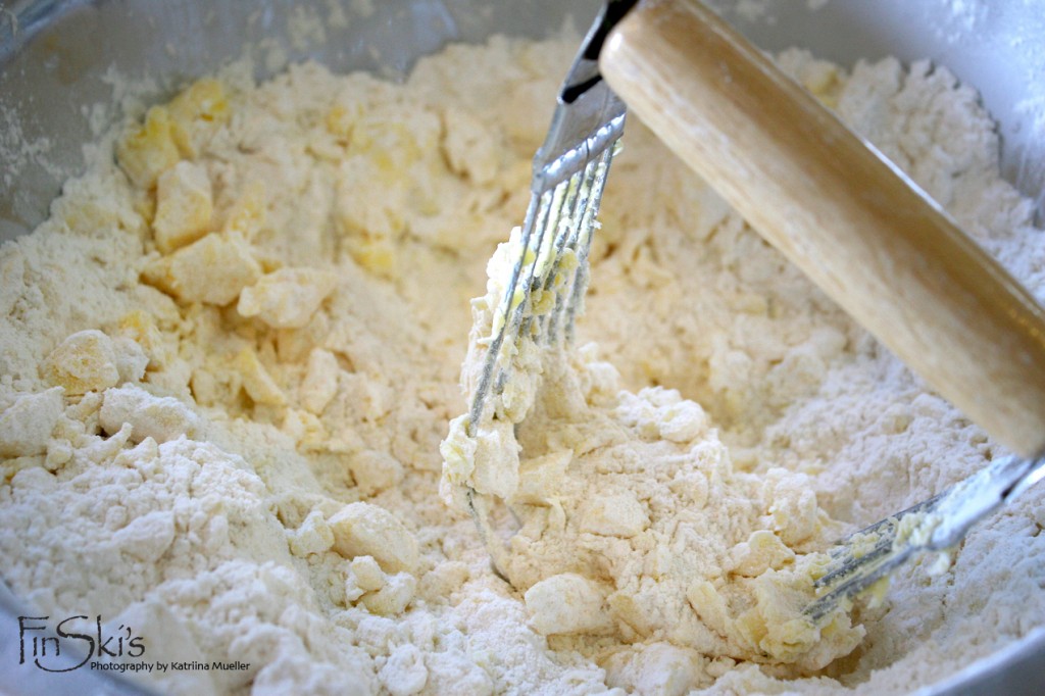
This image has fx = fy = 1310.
Q: Tell me the actual length of the yellow butter chunk seen at x=206, y=270.
A: around 1 inch
Q: please estimate depth for the yellow butter chunk seen at x=206, y=270
A: around 10 inches
